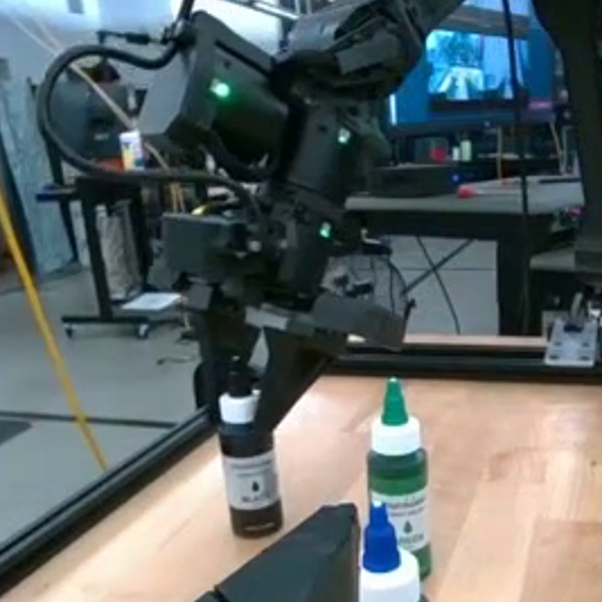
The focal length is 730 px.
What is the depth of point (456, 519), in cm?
50.5
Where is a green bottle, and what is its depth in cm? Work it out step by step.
Position in the image: (397, 452)
Endpoints: (368, 478), (426, 476)
Size in pixels = √((426 − 368)² + (478 − 476)²) = 58 px
Physical size ≈ 3.3 cm
Distance = focal length × physical size ÷ size in pixels = 730 × 3.3 ÷ 58 = 41.5 cm
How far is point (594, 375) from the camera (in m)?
0.756
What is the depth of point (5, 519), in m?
2.346
